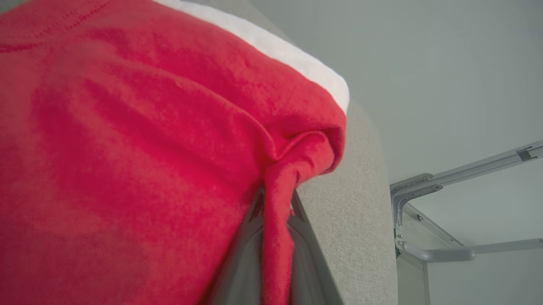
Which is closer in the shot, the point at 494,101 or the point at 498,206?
the point at 494,101

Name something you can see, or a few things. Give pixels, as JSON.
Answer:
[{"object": "garment", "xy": [127, 148]}]

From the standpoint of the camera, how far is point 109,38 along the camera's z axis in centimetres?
8.5

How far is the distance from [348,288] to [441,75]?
591mm

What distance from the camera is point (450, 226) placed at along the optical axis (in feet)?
3.26

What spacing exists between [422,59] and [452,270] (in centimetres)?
73.1

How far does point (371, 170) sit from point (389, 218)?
59 millimetres

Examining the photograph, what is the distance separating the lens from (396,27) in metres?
0.45

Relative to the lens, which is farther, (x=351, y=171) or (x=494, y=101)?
(x=494, y=101)

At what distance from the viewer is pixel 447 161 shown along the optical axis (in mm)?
700

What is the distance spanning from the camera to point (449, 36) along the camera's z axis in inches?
17.08

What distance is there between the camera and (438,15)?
41.3cm

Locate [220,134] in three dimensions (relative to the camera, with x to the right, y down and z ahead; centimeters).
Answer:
(-2.2, -1.5, 8.8)

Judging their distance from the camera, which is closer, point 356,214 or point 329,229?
point 329,229

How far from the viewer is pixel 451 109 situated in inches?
21.98

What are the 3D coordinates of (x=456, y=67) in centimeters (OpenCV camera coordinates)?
(43.4, -24.4, 47.7)

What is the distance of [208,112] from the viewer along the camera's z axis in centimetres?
8.6

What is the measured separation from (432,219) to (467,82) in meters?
0.73
